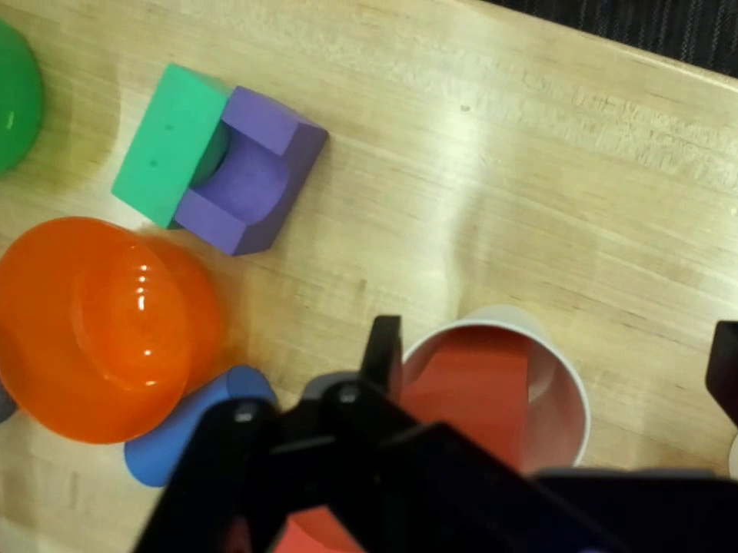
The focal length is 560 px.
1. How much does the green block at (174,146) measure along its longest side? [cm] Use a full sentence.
A ruler laid along the green block at (174,146) would read about 7.8 centimeters.
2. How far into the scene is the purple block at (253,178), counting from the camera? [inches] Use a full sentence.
The purple block at (253,178) appears at a camera distance of 11.6 inches.
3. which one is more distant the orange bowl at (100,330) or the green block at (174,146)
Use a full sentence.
Of the pair the orange bowl at (100,330) and the green block at (174,146), the one farther out is the orange bowl.
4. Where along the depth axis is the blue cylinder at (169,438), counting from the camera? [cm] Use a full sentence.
The blue cylinder at (169,438) sits 29.7 centimeters from the camera.
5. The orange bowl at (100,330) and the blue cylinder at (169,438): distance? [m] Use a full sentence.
Taking depth into account, the orange bowl at (100,330) and the blue cylinder at (169,438) are 0.091 meters apart.
